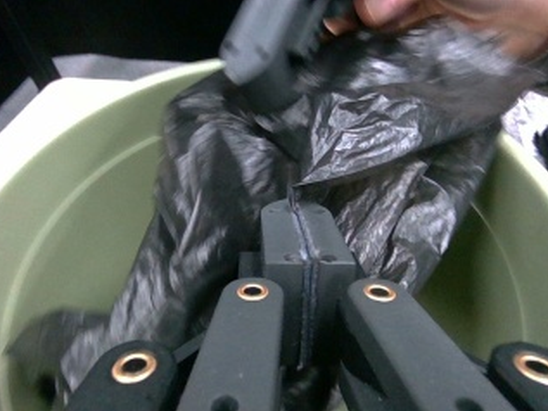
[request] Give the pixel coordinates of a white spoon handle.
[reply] This photo doesn't show any white spoon handle.
[request] Does this frame include the black bag? Write 1 for yes and 0 for no.
[reply] 1
